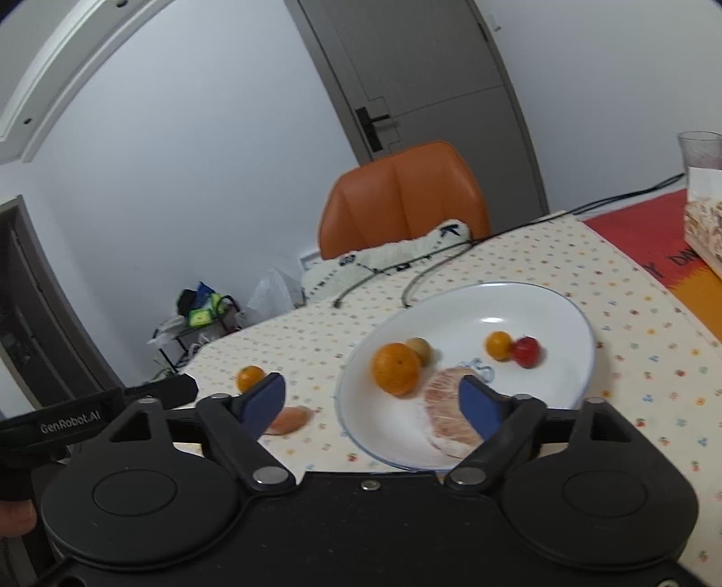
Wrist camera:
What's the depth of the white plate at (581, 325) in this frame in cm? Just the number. 21.2
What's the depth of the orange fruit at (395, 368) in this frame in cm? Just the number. 26.5
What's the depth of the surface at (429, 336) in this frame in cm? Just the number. 32.2
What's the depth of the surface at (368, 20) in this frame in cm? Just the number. 122.2
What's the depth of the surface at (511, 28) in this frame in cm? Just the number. 99.6
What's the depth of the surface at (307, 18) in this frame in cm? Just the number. 121.2
